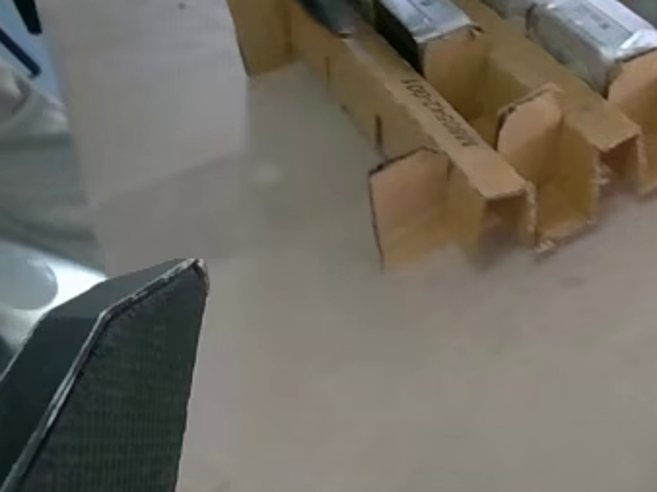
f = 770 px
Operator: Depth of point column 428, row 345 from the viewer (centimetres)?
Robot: That's 23.3 cm.
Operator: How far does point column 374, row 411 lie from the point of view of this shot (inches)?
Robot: Approximately 8.7 in.
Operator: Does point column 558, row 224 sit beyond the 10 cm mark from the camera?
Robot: yes
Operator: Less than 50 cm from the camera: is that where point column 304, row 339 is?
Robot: yes
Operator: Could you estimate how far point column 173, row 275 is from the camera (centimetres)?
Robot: It's about 9.4 cm away.
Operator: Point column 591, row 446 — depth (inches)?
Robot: Maybe 7.9 in.
